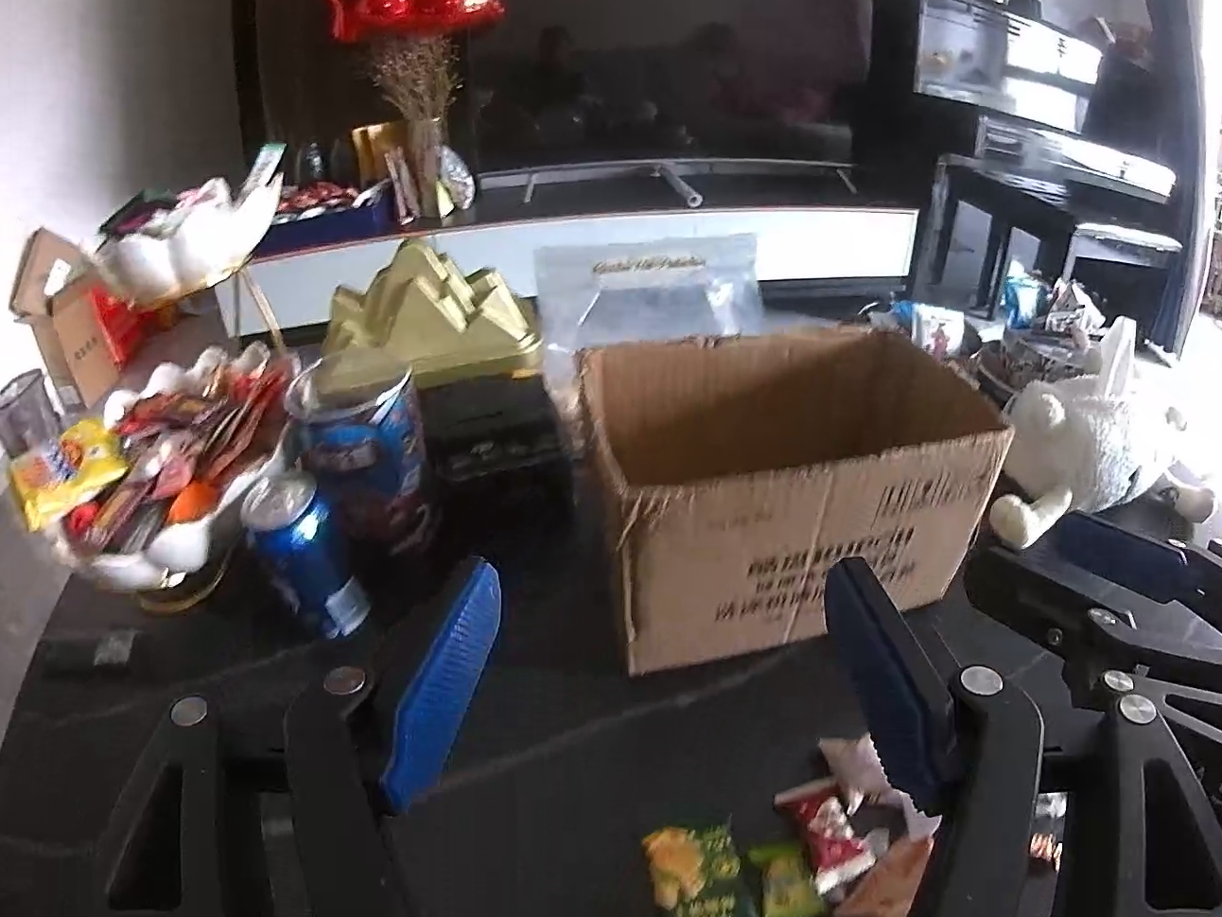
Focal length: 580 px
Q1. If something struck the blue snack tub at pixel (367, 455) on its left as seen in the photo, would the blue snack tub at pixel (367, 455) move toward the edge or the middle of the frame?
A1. the middle

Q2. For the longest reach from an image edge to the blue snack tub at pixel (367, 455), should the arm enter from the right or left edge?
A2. right

